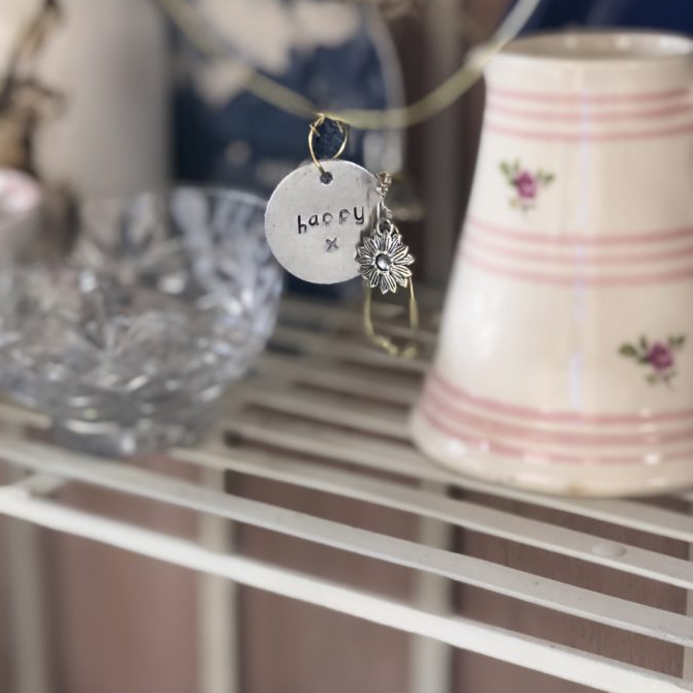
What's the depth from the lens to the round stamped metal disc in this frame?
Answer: It's roughly 17.0 in from the lens.
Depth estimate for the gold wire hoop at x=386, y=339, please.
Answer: The camera is 18.4 in from the gold wire hoop at x=386, y=339.
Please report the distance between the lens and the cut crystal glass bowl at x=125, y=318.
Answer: 22.7 in or so.
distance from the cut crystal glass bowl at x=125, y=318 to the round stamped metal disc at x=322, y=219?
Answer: ~6.3 in
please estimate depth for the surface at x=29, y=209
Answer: I'd say 24.6 in.
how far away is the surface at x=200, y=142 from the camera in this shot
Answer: 28.1 in.
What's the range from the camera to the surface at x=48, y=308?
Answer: The surface at x=48, y=308 sits about 23.9 in away.
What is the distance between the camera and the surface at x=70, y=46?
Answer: Maybe 26.2 in.
